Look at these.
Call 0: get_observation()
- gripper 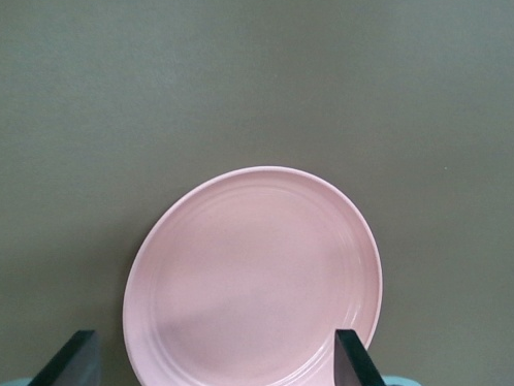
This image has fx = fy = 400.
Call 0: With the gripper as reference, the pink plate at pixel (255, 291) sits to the right.
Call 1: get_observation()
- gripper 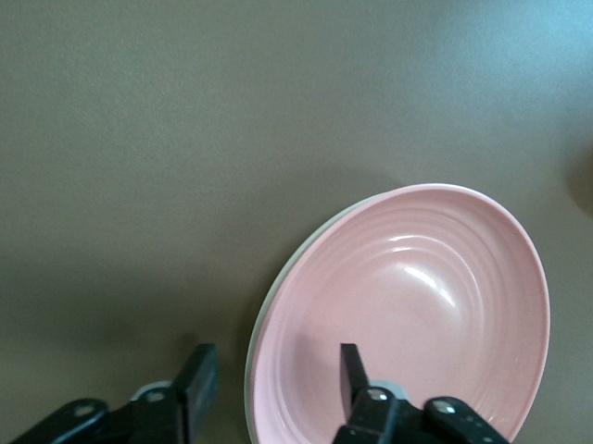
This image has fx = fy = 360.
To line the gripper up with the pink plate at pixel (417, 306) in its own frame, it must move 1.5 cm up.
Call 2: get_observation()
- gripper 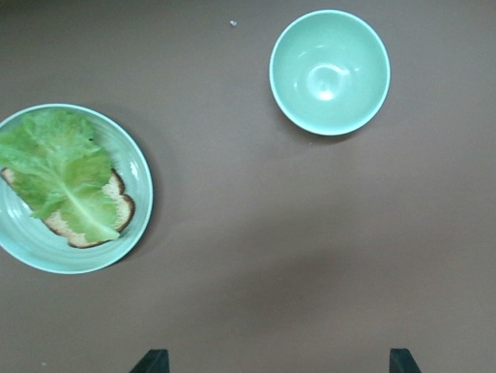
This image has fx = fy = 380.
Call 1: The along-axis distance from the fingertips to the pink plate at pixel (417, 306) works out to 3.3 cm.
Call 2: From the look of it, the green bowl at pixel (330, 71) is 45.2 cm from the camera.
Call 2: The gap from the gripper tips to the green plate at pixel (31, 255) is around 42.4 cm.
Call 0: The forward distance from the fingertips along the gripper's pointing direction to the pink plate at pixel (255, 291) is 14.5 cm.
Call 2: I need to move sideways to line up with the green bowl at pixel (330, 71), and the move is 4.2 cm to the right.
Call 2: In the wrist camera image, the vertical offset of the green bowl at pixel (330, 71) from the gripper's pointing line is 21.0 cm up.
